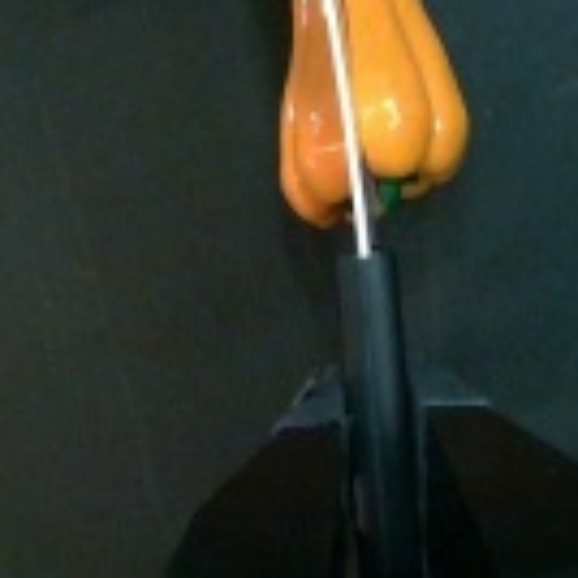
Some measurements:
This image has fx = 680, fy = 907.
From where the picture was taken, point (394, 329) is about 112 mm away.
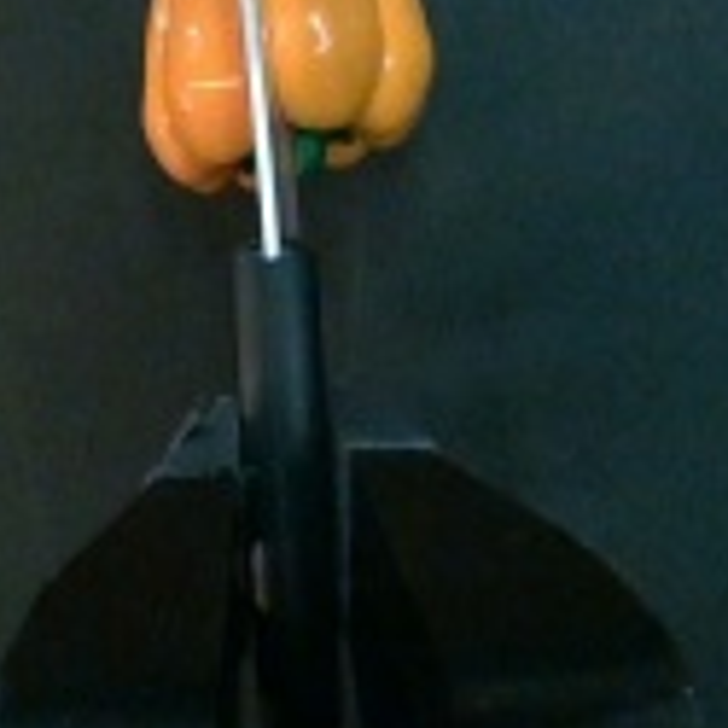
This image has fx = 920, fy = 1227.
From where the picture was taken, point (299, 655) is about 112 mm away.
